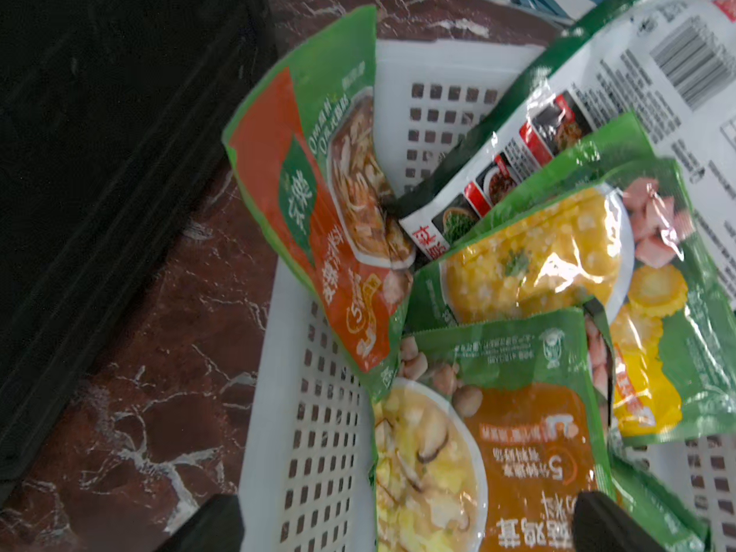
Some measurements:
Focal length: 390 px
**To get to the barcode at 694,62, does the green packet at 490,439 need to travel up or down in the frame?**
up

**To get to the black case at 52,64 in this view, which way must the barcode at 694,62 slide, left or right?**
left

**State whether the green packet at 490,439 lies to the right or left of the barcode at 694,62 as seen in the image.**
left

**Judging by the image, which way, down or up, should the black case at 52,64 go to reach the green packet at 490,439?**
down

